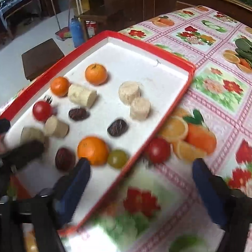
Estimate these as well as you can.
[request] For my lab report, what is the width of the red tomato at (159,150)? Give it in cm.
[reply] 2.8 centimetres
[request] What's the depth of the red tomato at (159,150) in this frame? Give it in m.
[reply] 0.173 metres
